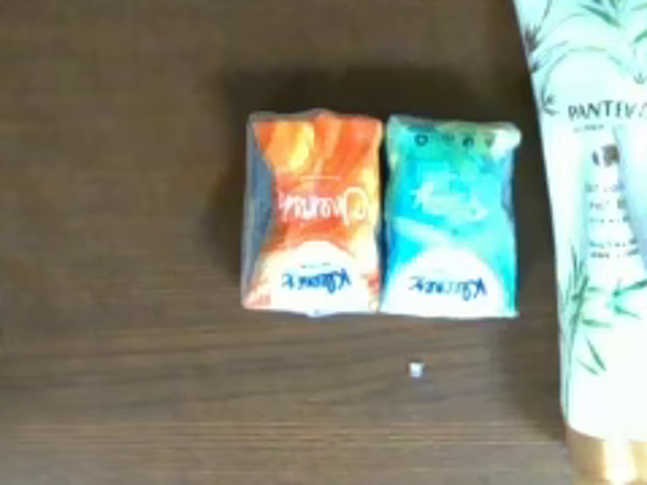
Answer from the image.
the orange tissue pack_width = 5.1 centimeters
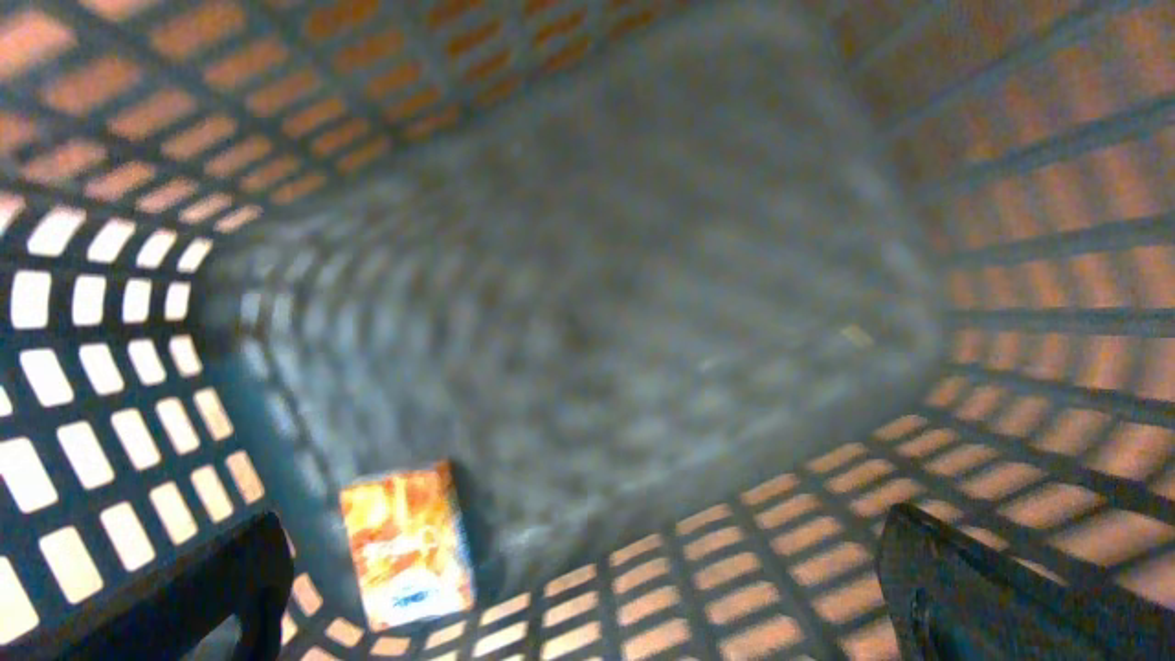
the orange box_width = 5.5 centimeters
